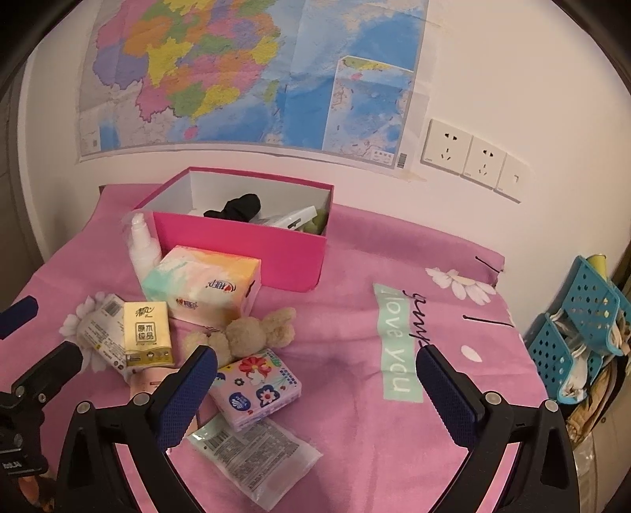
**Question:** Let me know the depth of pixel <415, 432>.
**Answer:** 19.3 centimeters

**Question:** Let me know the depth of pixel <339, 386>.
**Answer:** 23.0 centimeters

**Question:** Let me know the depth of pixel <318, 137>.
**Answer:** 37.6 centimeters

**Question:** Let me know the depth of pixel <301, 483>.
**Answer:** 14.9 centimeters

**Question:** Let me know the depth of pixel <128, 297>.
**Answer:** 26.6 centimeters

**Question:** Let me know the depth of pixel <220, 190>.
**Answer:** 41.3 centimeters

